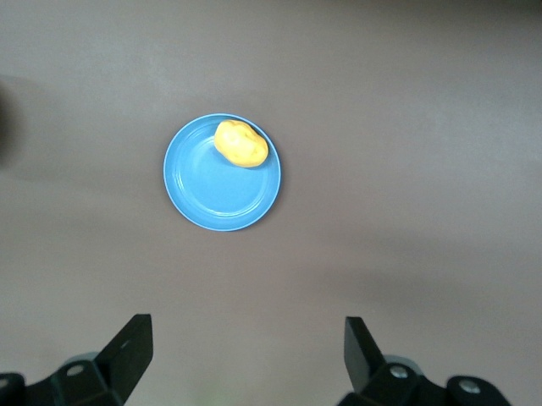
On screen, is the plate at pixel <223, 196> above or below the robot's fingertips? above
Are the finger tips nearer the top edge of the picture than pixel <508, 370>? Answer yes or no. yes
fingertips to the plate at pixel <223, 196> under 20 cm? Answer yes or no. no
